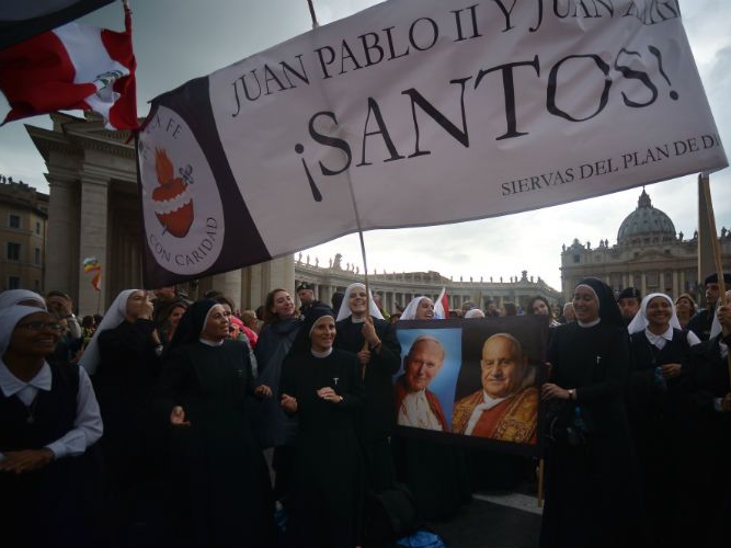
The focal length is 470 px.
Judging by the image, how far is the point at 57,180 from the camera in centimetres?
2234

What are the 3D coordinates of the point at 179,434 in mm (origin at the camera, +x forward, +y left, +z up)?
(3402, 1353, -1165)

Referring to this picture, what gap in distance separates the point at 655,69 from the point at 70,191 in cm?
2587

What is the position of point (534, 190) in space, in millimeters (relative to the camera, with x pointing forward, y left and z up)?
(2671, -953, 474)

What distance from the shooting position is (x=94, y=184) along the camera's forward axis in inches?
860

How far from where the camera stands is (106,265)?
23.3 m

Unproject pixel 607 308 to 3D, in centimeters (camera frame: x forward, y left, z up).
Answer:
(354, -181, -26)

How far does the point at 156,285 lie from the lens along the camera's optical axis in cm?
357

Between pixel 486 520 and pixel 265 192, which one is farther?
pixel 486 520

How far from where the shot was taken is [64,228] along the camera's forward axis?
2193 cm

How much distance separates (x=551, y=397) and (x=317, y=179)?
2155 mm

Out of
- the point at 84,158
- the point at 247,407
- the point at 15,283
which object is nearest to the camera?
the point at 247,407

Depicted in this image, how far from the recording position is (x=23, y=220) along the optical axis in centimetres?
4784

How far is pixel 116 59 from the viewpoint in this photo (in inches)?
139

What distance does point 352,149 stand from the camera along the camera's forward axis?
10.3ft

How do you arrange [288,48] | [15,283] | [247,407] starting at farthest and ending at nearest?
1. [15,283]
2. [247,407]
3. [288,48]

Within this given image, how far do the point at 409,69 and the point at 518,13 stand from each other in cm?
69

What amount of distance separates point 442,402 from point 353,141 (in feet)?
6.38

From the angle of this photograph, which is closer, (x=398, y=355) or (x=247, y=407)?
(x=398, y=355)

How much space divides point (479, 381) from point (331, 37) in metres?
2.53

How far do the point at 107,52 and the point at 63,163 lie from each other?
23101 millimetres

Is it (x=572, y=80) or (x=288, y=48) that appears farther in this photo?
(x=288, y=48)

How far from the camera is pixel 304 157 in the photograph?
10.6 feet
